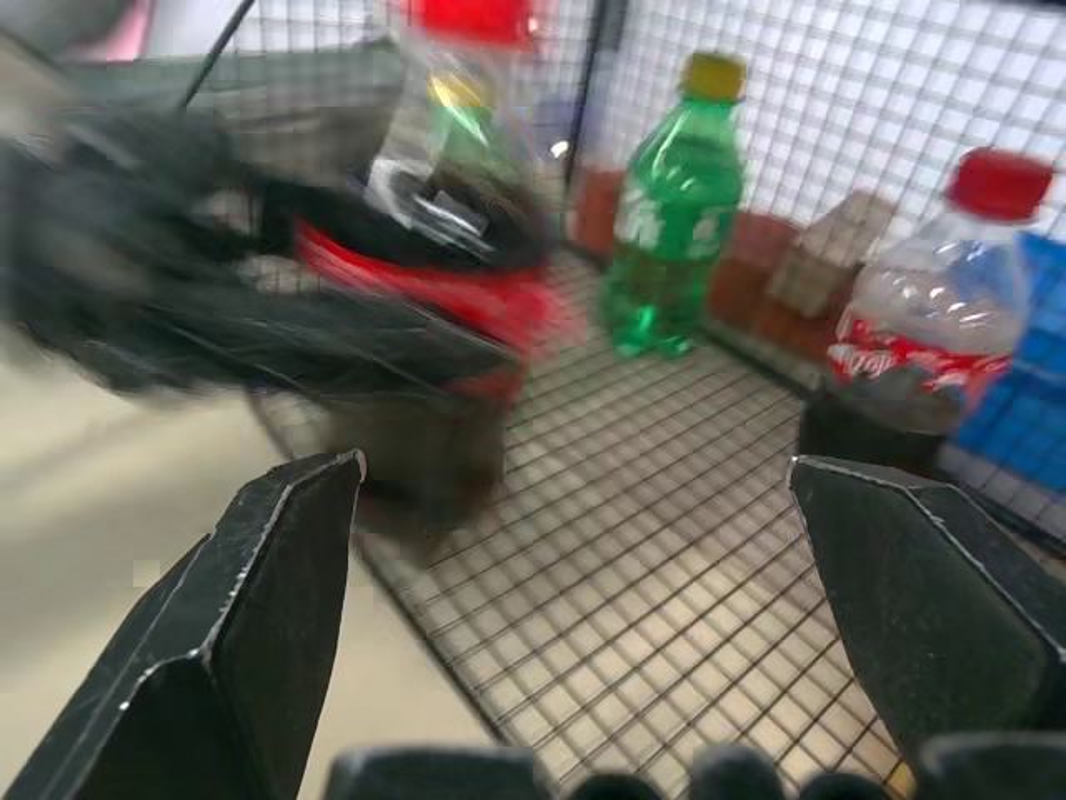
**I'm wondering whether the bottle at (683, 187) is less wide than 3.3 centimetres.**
No

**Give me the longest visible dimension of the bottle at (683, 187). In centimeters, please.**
End to end, the bottle at (683, 187) spans about 17.2 centimetres.

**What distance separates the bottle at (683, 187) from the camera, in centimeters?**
Measured from the camera, the bottle at (683, 187) is 34.5 centimetres away.

